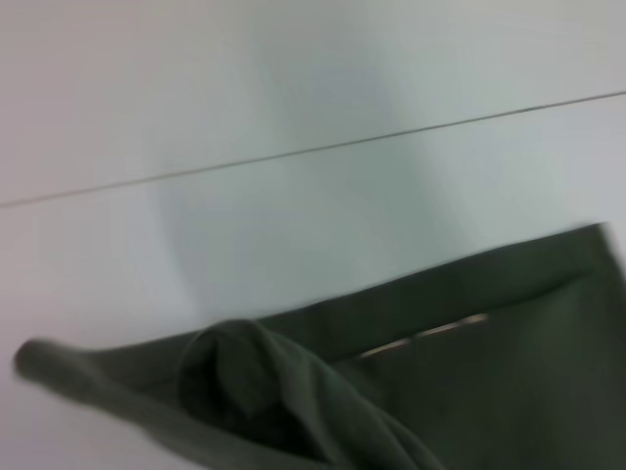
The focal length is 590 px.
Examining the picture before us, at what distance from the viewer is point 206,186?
0.419 meters

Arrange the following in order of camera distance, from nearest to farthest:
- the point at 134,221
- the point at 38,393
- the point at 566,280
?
the point at 38,393 < the point at 134,221 < the point at 566,280

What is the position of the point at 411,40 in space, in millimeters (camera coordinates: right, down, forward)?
(95, -180, 545)

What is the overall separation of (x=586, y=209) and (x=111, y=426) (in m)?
0.411

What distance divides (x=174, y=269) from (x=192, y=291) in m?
0.019

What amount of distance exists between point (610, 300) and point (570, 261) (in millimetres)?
42

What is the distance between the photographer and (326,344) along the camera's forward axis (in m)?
0.391

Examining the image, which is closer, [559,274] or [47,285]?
[47,285]

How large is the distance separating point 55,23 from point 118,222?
6.73 inches

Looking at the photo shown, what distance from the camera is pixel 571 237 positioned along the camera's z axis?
1.613 ft

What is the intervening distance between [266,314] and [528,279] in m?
0.210

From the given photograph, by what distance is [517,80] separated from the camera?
56.1 cm

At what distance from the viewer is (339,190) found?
0.449 meters

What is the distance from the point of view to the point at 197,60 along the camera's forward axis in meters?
0.466

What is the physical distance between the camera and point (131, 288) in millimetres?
372

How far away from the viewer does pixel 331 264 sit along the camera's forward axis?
1.375ft

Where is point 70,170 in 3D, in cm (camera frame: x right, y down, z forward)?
(-15.5, -4.5, 39.6)

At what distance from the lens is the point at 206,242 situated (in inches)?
15.75

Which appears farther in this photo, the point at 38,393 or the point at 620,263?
the point at 620,263

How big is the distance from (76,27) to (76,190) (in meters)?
0.139

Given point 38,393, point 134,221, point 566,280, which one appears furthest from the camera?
point 566,280

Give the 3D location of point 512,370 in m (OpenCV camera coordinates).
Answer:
(0.145, 0.093, 0.422)
